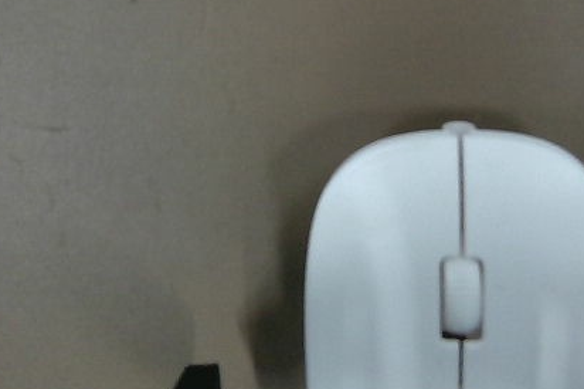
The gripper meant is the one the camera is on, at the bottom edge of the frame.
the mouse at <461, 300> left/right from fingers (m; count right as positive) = +0.005
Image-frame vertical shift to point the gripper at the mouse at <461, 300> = up
